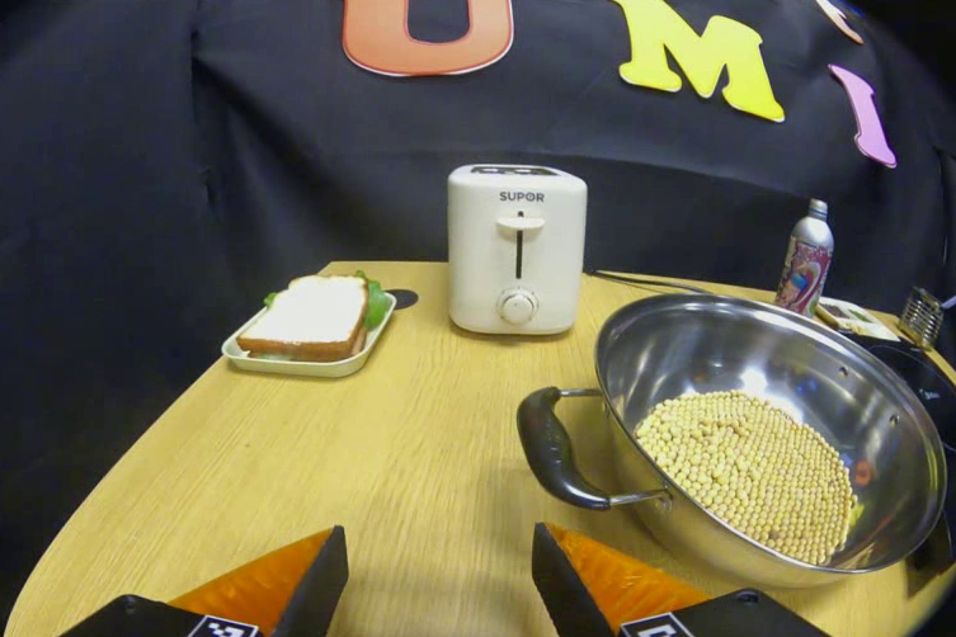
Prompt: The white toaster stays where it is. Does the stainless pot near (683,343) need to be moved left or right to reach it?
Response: left

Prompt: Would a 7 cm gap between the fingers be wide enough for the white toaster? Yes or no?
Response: no

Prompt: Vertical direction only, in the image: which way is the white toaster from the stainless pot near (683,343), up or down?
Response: up

